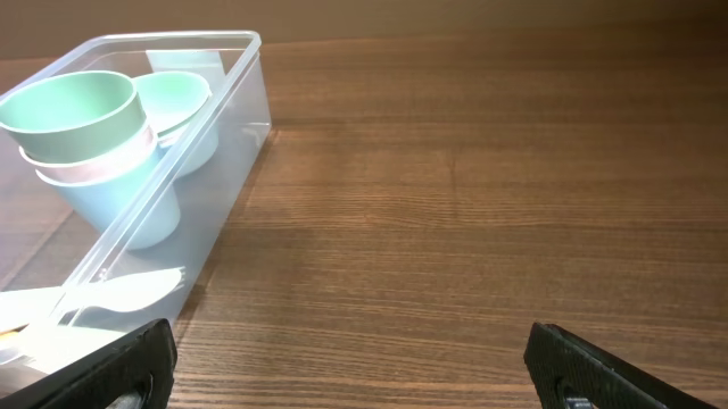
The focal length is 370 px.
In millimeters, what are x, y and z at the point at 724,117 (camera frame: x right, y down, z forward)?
(366, -86, 369)

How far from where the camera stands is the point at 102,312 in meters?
0.170

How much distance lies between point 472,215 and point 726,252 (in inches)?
6.88

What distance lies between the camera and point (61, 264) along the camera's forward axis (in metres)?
0.293

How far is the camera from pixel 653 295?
24.0 centimetres

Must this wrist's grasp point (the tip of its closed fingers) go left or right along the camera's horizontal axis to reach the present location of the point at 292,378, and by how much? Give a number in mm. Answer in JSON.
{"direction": "left", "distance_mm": 40}

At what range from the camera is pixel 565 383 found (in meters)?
0.080

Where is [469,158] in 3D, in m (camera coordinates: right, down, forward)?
(0.103, -0.042, 0.350)

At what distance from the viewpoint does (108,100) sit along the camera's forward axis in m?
0.248

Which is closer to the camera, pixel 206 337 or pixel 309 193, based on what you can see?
pixel 206 337

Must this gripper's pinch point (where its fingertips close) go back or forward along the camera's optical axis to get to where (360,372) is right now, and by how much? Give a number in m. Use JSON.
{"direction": "forward", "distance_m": 0.125}

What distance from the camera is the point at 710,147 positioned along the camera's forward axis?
33.9 cm

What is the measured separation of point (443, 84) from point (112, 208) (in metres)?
0.369

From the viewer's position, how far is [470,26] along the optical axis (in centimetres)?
55.4

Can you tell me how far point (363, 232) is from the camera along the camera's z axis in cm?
29.5

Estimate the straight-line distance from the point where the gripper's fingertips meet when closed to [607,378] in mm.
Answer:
53

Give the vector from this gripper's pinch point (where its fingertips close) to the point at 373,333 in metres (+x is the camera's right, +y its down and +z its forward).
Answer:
(0.008, 0.049, 0.141)

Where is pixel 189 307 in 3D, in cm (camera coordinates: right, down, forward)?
(-12.0, 7.3, 25.8)

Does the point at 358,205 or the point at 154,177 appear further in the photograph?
the point at 358,205

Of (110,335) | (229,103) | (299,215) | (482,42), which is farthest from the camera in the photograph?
(482,42)

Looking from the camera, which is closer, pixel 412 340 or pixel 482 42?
pixel 412 340

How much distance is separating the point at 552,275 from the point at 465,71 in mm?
308

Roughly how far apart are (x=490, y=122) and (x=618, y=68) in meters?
0.208

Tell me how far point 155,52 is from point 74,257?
0.210 m

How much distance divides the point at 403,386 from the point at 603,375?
163 millimetres

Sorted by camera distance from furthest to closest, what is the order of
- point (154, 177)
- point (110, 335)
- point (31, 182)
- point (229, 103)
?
point (31, 182), point (229, 103), point (154, 177), point (110, 335)

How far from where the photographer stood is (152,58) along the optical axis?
0.373 metres
